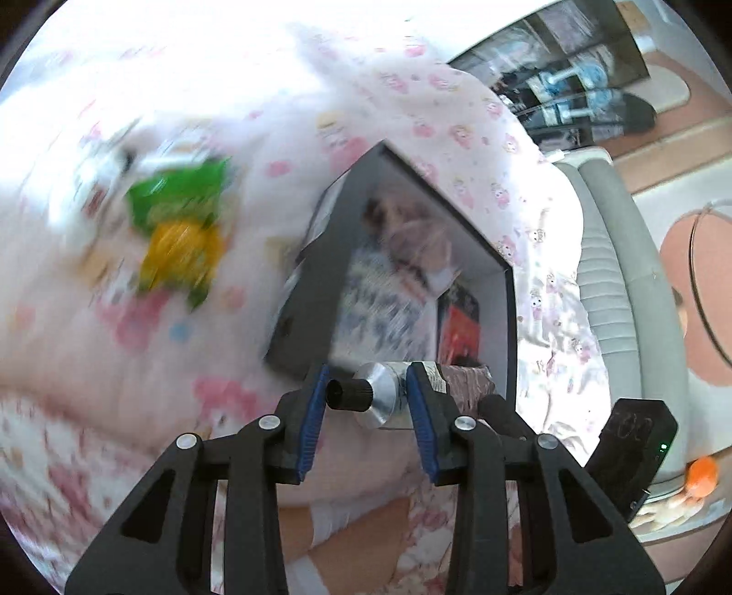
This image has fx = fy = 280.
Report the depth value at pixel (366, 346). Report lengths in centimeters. Maybe 26.0 cm.
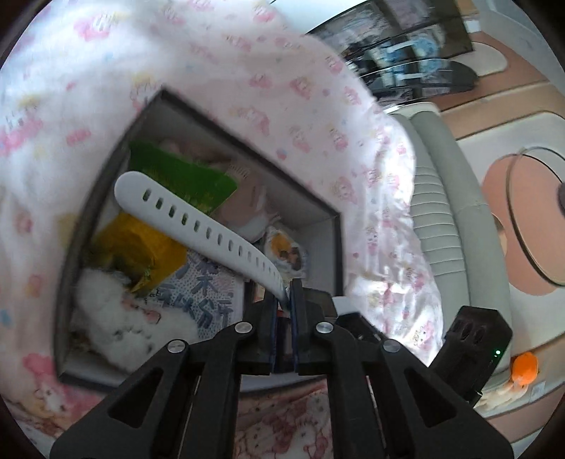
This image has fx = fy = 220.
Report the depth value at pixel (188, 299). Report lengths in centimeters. Maybe 18.6 cm.
